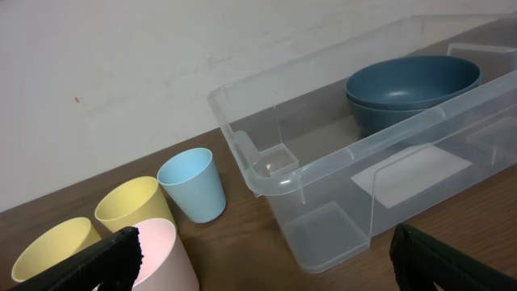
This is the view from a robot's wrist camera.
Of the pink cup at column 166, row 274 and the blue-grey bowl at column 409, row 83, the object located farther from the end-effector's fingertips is the blue-grey bowl.
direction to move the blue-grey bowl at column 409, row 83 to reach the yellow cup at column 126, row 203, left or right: left
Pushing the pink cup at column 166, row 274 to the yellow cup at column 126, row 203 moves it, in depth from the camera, farther
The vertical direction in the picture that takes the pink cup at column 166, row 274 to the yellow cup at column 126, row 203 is up.
